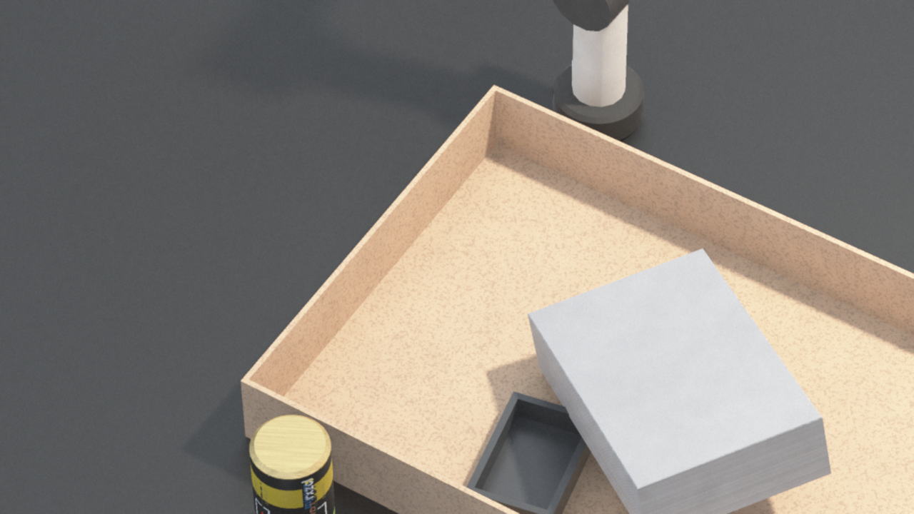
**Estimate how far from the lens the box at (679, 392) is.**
10.2 ft

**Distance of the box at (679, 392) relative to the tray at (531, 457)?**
0.5 ft

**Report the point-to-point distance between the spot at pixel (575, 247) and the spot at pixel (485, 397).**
0.6 ft

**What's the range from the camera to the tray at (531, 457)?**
10.5 ft

